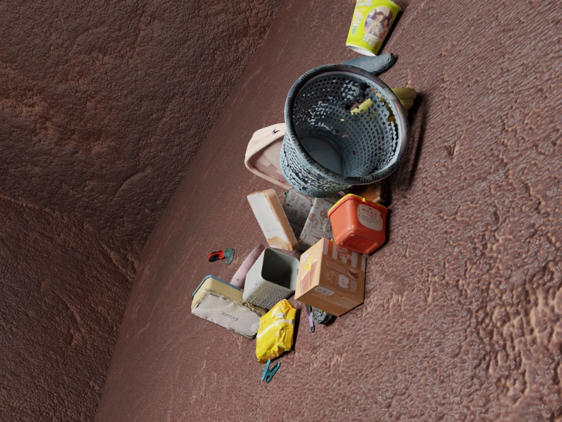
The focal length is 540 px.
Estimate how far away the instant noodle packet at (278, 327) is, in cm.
111.1
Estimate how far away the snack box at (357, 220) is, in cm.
93.3
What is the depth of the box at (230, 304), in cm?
123.4
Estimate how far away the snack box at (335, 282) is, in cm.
93.8
